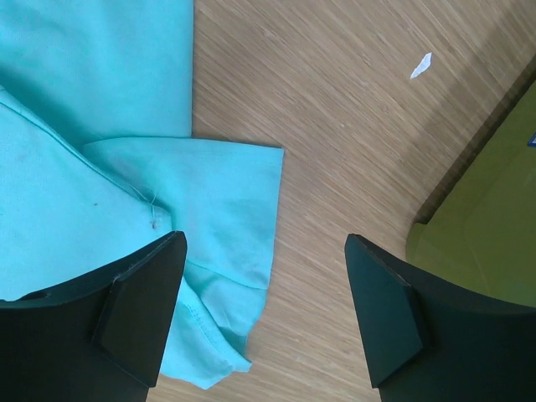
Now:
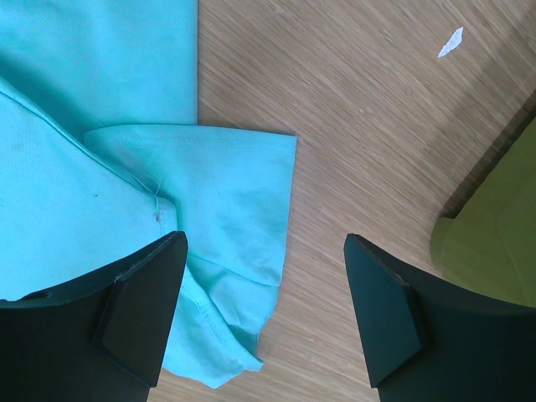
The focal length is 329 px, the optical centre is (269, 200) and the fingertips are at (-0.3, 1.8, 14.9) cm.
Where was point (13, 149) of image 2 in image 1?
[17, 160]
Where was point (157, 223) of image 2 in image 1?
[153, 230]
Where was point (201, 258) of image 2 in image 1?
[193, 263]
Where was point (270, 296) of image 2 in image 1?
[259, 299]
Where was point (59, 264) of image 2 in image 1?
[56, 270]
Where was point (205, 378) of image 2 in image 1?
[196, 379]
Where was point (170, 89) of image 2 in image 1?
[166, 104]
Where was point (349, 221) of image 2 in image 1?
[331, 227]
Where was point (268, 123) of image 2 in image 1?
[257, 137]
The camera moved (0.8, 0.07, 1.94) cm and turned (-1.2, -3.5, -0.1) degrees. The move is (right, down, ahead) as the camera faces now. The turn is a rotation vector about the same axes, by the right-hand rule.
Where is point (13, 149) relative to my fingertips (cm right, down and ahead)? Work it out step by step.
In image 1: (17, 160)
Lens distortion: small
Without the rotation = (17, 160) rotated by (1.2, 3.5, 0.1) degrees = (47, 154)
Disparity in x = 47 − 13 = 34 px
Pixels from centre = 47 − 269 = -222 px
Depth = (focal length × move right − pixels from centre × move ahead) / disparity = (329 × 0.8 − (-222) × 1.94) / 34 = (263.2 − (-430.68)) / 34 = 693.88 / 34 = 20.4 cm
Right of the camera ≈ -16.1 cm
Down from the camera ≈ -3.2 cm
Offset = (right, down, depth) − fingertips = (-16.1, -3.2, 20.4) − (-0.3, 1.8, 14.9) = (-15.8, -5.0, 5.5) cm
Would closing now pinch that exact spot? no
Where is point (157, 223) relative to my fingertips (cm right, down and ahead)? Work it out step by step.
In image 1: (153, 230)
Lens distortion: small
Without the rotation = (153, 230) rotated by (1.2, 3.5, 0.1) degrees = (175, 222)
Disparity in x = 175 − 157 = 18 px
Pixels from centre = 175 − 269 = -94 px
Depth = (focal length × move right − pixels from centre × move ahead) / disparity = (329 × 0.8 − (-94) × 1.94) / 18 = (263.2 − (-182.36)) / 18 = 445.56 / 18 = 24.8 cm
Right of the camera = (x − centre x) × depth / focal length = (157 − 269) × 24.8 / 329 = -8.4 cm
Down from the camera = (y − centre y) × depth / focal length = (223 − 200) × 24.8 / 329 = 1.7 cm
Offset = (right, down, depth) − fingertips = (-8.4, 1.7, 24.8) − (-0.3, 1.8, 14.9) = (-8.1, -0.1, 9.9) cm
Would closing now pinch that exact spot? no
